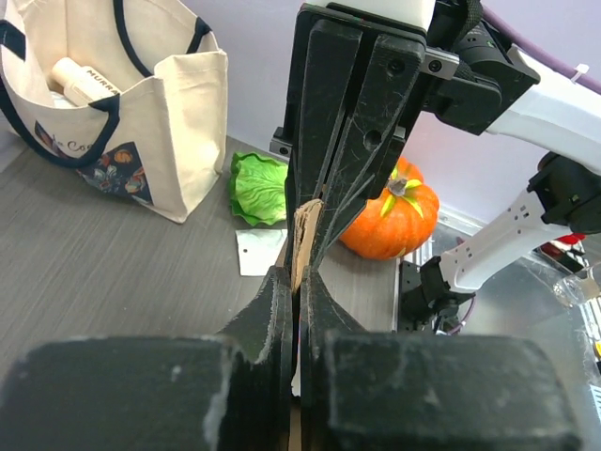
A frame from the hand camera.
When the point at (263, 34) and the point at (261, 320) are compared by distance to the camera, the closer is the point at (261, 320).
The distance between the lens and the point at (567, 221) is 410 millimeters.
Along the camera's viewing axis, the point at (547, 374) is 32 millimeters out.
